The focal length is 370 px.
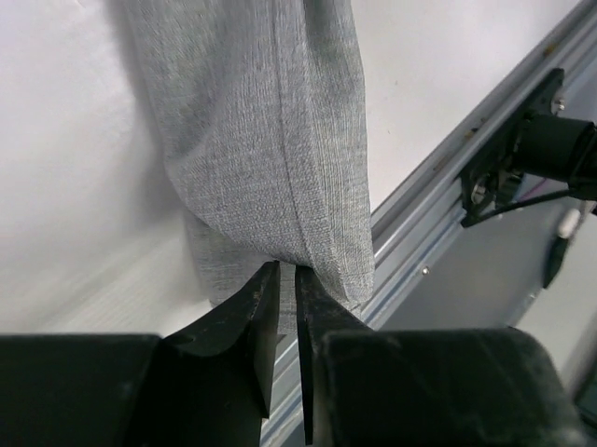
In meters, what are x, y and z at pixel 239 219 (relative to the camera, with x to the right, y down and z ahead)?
(-0.024, -0.004, 0.144)

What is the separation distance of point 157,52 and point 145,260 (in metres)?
0.089

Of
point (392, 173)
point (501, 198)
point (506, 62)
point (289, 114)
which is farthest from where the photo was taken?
point (501, 198)

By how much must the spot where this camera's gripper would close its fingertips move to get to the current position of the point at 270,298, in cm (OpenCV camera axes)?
(-0.4, 0.5, -3.7)

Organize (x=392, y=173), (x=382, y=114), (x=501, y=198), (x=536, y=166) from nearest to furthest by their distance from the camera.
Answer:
1. (x=382, y=114)
2. (x=392, y=173)
3. (x=536, y=166)
4. (x=501, y=198)

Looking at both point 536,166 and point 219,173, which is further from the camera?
point 536,166

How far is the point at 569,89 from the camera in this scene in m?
0.461

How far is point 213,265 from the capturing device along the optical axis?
0.588 ft

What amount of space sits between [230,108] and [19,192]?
0.080 m

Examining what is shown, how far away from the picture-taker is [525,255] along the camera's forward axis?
619 mm

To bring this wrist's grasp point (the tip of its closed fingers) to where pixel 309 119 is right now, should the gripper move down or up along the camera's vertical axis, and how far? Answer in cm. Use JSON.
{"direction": "up", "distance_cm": 5.5}

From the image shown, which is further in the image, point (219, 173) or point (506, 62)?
point (506, 62)

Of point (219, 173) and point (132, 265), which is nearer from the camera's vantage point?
point (219, 173)

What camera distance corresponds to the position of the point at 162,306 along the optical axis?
7.20 inches

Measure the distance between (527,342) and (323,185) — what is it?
110 millimetres

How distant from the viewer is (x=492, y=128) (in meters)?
0.362

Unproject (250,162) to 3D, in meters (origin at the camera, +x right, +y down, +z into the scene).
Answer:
(-0.019, -0.025, 0.136)

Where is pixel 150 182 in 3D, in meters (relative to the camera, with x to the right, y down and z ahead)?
(-0.065, -0.020, 0.157)

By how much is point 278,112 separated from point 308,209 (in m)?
0.036

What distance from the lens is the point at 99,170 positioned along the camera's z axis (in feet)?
0.466

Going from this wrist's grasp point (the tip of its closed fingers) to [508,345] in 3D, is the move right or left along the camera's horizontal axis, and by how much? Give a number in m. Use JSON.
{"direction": "right", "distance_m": 0.025}

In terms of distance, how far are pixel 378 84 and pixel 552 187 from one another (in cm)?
41.3

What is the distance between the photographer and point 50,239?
5.48 inches

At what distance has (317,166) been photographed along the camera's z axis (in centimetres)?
13.6

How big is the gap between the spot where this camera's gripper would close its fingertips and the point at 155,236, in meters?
0.065

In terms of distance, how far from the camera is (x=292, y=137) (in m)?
0.130

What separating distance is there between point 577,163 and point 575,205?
486 millimetres
